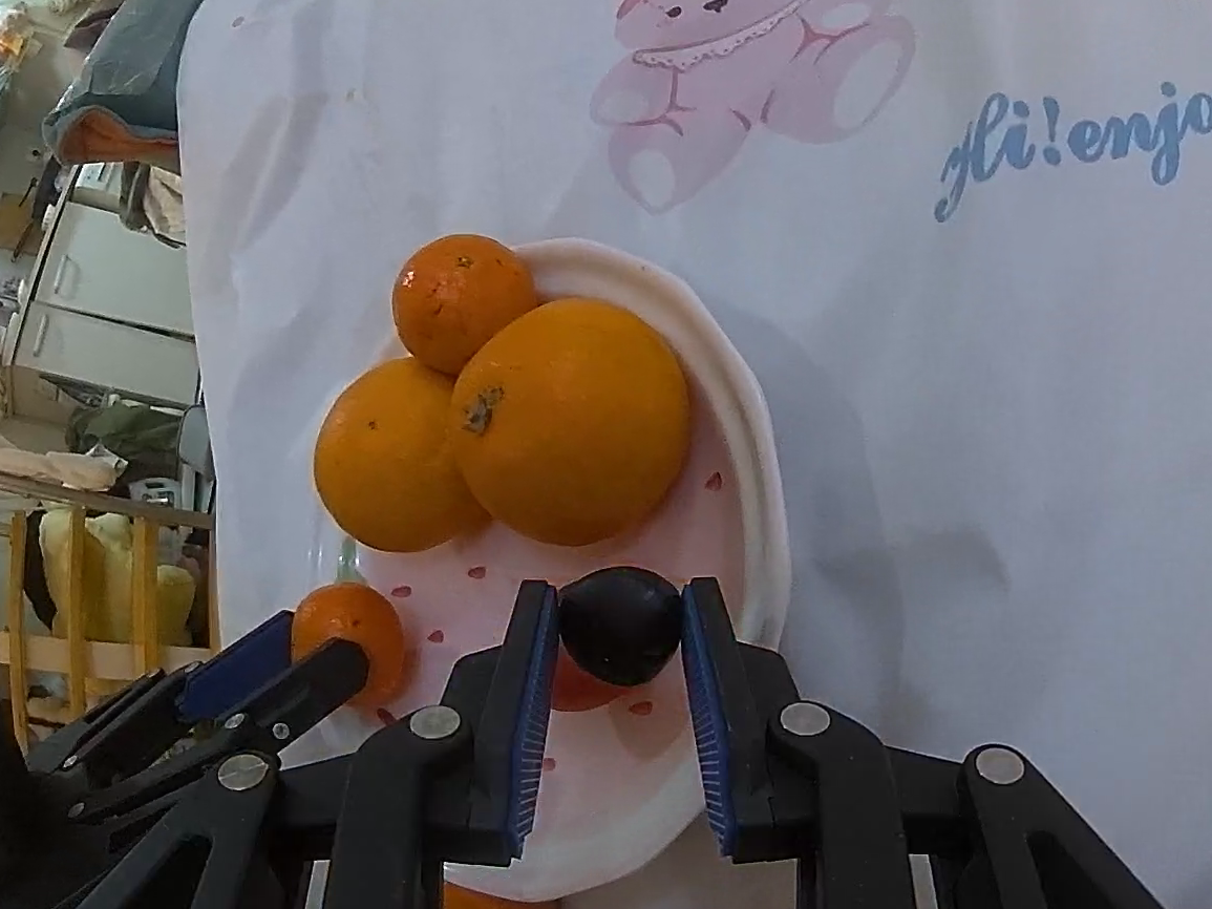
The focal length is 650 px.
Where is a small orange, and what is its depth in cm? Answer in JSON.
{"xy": [461, 289], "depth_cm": 17.4}
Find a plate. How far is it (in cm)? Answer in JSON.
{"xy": [623, 786], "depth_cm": 15.1}
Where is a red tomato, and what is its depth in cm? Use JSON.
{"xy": [577, 692], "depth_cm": 15.3}
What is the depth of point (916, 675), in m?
0.113
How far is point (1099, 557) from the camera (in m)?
0.093
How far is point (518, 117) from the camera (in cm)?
23.1
